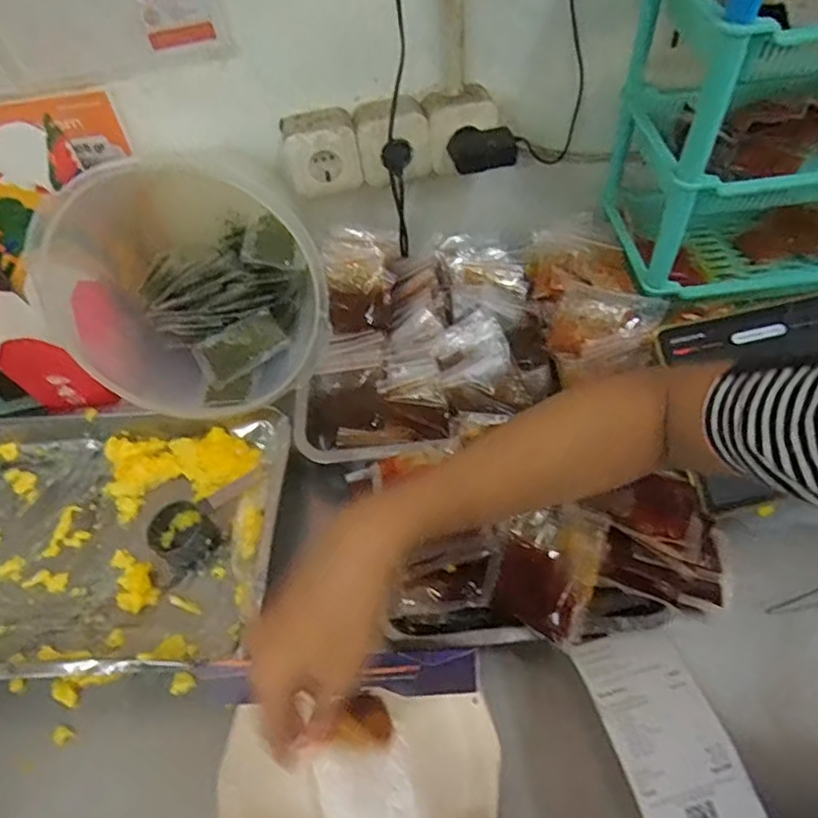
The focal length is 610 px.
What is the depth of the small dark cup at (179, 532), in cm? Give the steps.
Edge pixels: (157, 511), (209, 558)
Real span: about 6.7 cm
Span in pixels = sqrt((209 - 157)^2 + (558 - 511)^2) = 70 px
Depth = focal length * real span / span in pixels = 610 * 6.7 / 70 = 58.4 cm
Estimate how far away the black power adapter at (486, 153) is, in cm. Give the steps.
Edge pixels: (446, 150), (518, 150)
Real span: about 8.1 cm
Span in pixels = 518 - 446 = 72 px
Depth = focal length * real span / span in pixels = 610 * 8.1 / 72 = 68.6 cm
